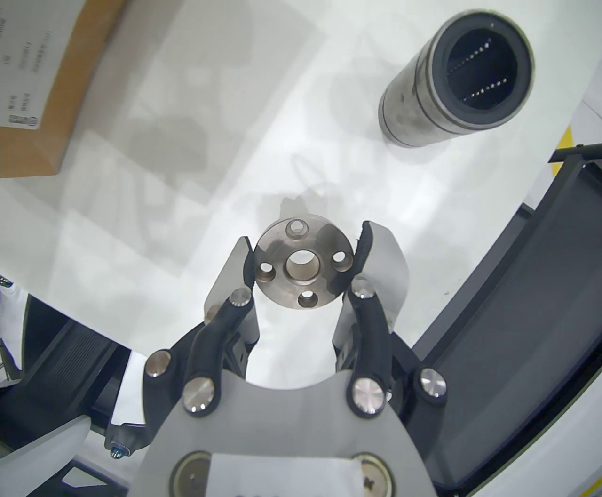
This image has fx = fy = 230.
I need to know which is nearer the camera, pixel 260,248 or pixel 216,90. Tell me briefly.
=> Pixel 260,248 is nearer.
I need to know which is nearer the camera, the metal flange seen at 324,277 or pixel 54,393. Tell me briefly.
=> The metal flange seen at 324,277 is nearer.
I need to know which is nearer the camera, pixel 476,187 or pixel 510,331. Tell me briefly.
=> Pixel 476,187 is nearer.
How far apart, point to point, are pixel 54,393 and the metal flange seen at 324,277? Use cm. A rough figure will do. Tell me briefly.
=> About 80 cm apart.
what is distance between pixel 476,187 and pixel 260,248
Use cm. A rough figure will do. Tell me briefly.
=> Just about 18 cm.
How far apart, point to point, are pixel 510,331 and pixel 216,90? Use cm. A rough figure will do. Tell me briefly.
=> Roughly 62 cm in a straight line.
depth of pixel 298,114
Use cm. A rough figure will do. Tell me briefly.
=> Depth: 17 cm.
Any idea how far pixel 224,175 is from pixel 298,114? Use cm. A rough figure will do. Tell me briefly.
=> The distance is about 8 cm.
